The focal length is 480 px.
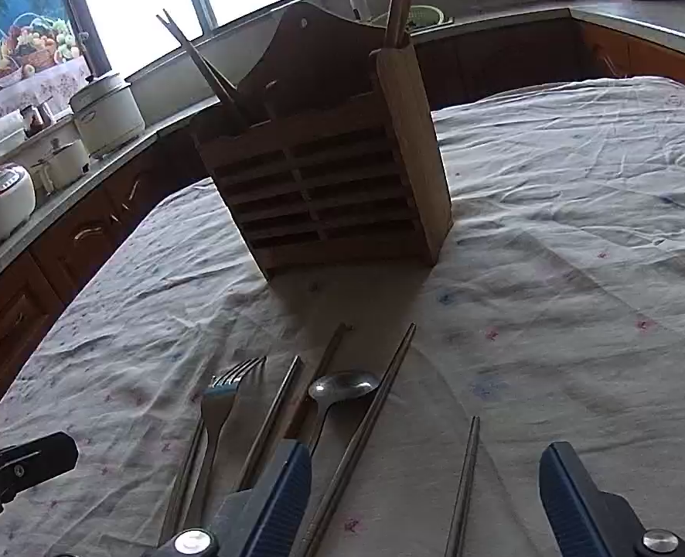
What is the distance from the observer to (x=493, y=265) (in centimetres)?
27.9

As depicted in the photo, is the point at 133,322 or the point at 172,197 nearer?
the point at 133,322

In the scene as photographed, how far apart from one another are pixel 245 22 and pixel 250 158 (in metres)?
1.915

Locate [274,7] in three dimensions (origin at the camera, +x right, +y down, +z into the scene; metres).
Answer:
(-0.364, -1.262, 1.959)

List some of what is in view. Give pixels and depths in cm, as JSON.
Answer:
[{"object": "fork", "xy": [227, 406], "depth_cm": 24.5}, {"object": "wooden slatted utensil holder", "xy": [335, 174], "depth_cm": 29.5}, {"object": "spoon", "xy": [339, 388], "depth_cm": 23.0}]

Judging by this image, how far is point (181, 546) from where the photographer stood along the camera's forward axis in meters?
0.073

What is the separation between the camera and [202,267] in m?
0.444

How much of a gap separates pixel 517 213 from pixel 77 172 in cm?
161.0

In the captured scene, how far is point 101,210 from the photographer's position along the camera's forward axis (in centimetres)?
133.6

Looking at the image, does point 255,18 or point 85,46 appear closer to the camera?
point 255,18

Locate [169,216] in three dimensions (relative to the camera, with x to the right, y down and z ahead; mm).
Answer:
(-251, -91, 655)

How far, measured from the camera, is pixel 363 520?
0.171 m

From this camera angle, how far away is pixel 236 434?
239 mm

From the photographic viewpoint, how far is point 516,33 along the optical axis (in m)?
1.200

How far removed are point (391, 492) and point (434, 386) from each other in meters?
0.058

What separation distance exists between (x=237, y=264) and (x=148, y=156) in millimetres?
1384

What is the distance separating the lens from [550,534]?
5.34 inches

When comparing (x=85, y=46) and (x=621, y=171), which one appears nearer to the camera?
(x=621, y=171)
